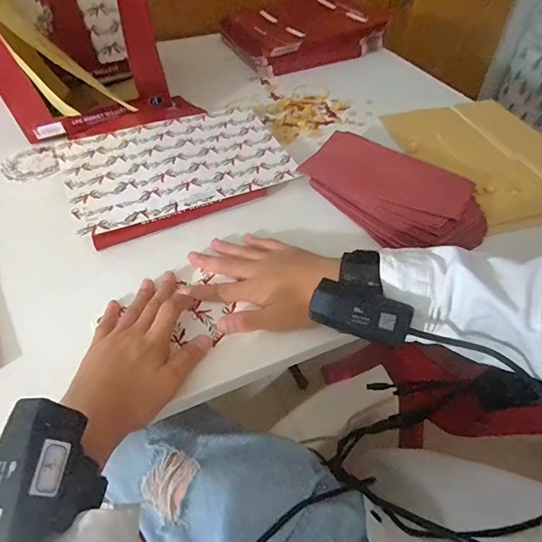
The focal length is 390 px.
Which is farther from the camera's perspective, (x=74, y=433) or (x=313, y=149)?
(x=313, y=149)

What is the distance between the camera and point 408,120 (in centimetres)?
54.6

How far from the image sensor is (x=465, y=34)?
1.272m

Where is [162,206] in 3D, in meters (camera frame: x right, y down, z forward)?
(-0.116, -0.070, 0.421)

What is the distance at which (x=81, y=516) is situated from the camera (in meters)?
0.206

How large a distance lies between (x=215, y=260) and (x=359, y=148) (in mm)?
239

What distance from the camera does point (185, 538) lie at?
342 millimetres

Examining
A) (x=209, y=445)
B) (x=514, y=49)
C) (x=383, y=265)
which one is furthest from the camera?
(x=514, y=49)

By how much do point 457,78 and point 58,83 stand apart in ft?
4.759

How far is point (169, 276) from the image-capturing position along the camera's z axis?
37.4 cm

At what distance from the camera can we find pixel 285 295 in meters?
0.334

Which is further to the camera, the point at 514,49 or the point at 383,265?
the point at 514,49

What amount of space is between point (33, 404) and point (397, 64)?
753mm

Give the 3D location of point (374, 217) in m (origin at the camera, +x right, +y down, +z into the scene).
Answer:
(0.110, -0.056, 0.414)

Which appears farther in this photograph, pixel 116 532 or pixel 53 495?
pixel 116 532

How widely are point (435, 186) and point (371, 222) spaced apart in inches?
3.40

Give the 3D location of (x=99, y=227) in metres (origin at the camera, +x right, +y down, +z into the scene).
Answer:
(-0.175, -0.044, 0.400)

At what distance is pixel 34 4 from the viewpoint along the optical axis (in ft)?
1.856

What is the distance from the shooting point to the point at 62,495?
0.195 metres

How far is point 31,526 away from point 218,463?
0.191m

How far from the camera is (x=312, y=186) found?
1.535ft

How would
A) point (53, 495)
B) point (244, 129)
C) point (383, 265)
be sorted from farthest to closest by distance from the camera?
point (244, 129), point (383, 265), point (53, 495)
